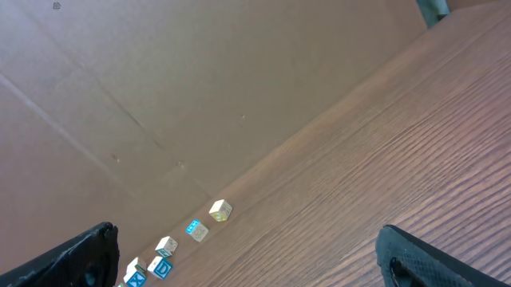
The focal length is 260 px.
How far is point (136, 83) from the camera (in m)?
0.556
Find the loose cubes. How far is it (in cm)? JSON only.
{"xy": [219, 210], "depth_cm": 51.5}
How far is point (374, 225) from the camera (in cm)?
29.6
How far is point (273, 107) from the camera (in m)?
0.610
